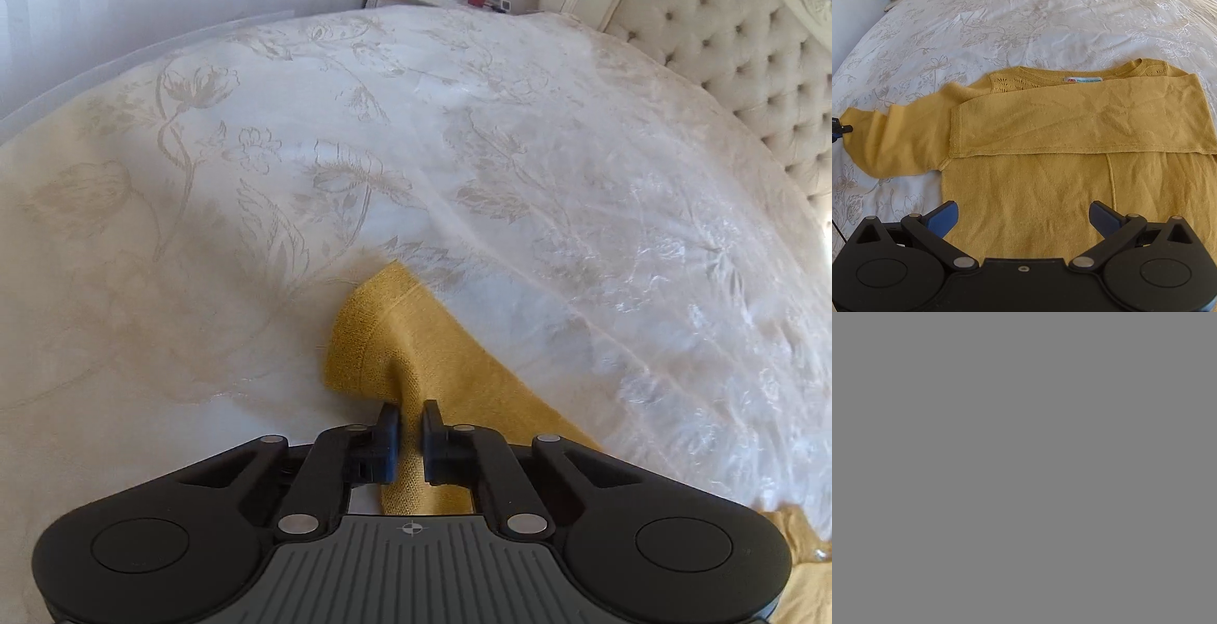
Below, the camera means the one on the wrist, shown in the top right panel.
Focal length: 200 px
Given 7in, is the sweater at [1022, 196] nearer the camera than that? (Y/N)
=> N
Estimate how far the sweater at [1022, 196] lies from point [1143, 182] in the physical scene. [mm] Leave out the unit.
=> 148
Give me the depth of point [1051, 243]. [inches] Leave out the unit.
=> 8.1
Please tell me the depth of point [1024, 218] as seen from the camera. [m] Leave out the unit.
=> 0.221
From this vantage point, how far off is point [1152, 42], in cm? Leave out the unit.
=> 30.8
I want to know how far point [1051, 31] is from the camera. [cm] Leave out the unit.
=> 34.9
